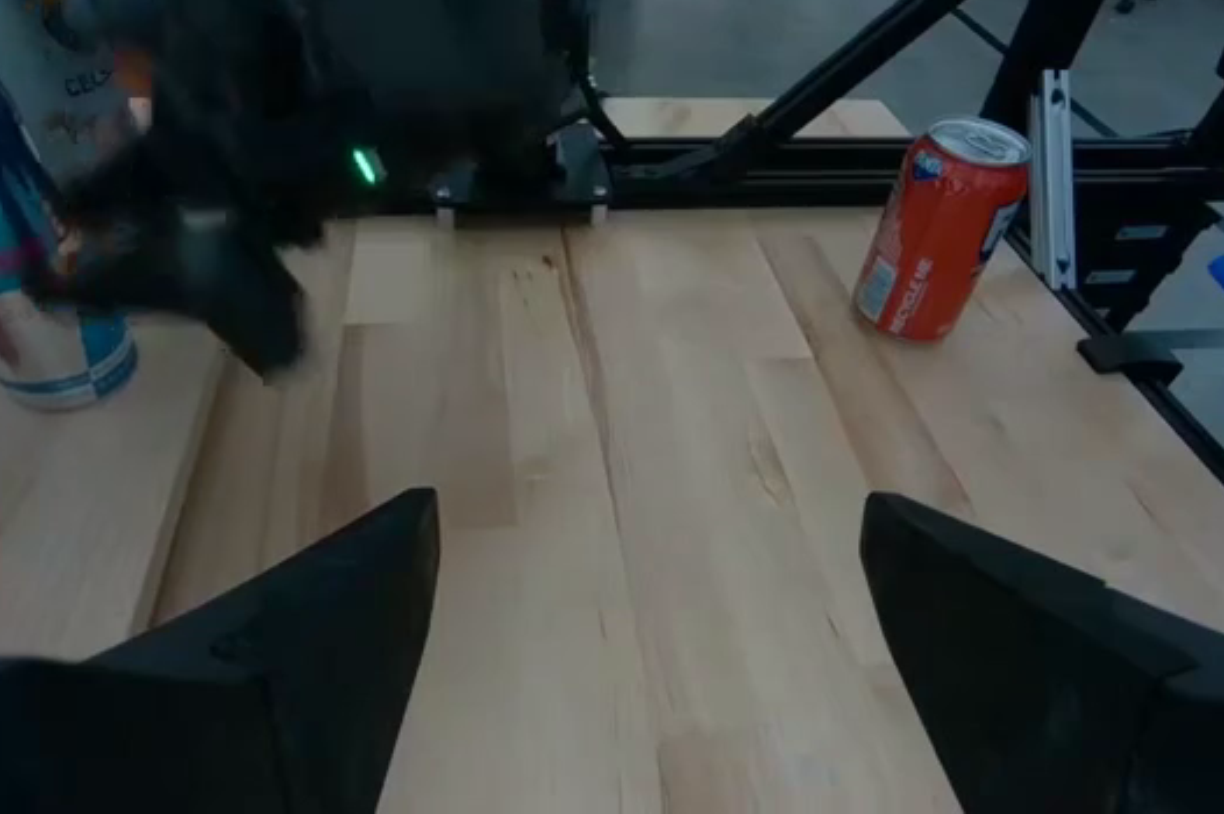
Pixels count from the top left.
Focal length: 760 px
Prompt: Figure out the length of the can seen at [962, 175]. In centimeters, please. No need to be exact. Leave out the unit.
Response: 13

Prompt: Judging by the image, how wide do you think the can seen at [962, 175] is? In centimeters, please. No need to be exact. Leave out the unit.
Response: 6

Prompt: Depth reading at the can seen at [962, 175]? In centimeters, please. No need to be exact. Leave out the unit.
Response: 39

